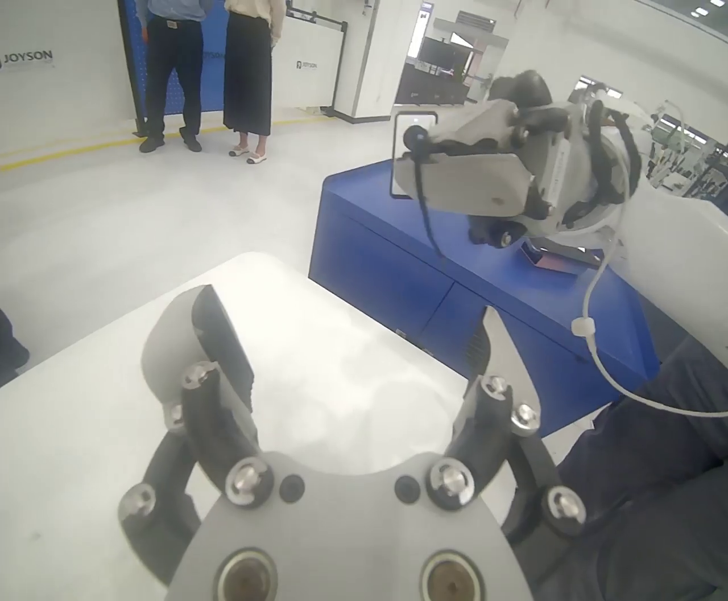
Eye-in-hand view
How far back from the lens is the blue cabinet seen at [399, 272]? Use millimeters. Roughly 524 mm.
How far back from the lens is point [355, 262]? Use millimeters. Its depth is about 565 mm.
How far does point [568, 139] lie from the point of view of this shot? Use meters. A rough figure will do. I'd say 0.14 m.
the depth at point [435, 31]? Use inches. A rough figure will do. Its depth is about 181 in.
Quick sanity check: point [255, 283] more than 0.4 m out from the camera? yep
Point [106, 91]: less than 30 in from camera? nope
